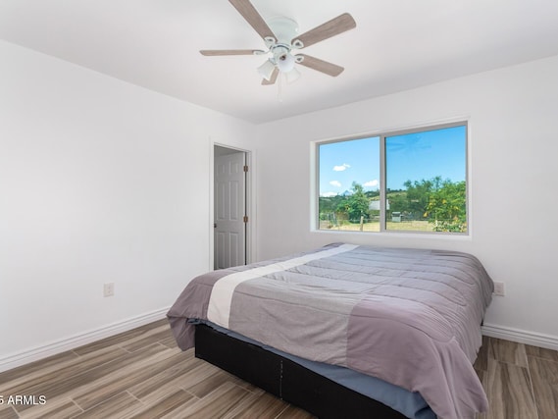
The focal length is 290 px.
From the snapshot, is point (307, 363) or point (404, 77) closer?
point (307, 363)

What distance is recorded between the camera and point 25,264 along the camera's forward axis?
2313 millimetres

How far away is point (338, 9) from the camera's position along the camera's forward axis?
1.79 metres

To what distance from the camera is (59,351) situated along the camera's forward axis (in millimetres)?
2448

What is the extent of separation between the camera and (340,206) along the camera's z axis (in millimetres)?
3747

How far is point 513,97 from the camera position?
97.0 inches

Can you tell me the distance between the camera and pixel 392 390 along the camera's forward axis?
4.00 ft

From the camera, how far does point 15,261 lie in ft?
7.45

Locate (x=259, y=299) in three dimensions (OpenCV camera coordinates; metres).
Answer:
(-0.11, 0.51, 1.66)

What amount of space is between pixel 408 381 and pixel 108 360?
2.21 meters

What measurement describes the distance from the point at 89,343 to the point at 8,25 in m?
2.47

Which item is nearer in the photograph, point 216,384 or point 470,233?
point 216,384

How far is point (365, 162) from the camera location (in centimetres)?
353

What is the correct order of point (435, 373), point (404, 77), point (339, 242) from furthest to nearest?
point (339, 242) > point (404, 77) > point (435, 373)

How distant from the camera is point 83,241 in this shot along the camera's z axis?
2.63 meters

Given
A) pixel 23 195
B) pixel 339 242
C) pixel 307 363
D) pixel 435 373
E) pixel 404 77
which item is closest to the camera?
pixel 435 373

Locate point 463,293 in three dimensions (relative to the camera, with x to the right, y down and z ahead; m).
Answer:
(1.08, 0.49, 1.68)

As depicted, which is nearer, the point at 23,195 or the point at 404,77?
the point at 23,195

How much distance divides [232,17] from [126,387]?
2472 mm

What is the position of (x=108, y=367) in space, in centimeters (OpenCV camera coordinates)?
(-124, 115, 220)

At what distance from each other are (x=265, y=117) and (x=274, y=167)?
691 mm

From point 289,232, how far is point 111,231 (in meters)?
2.09

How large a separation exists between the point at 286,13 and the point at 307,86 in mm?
1177
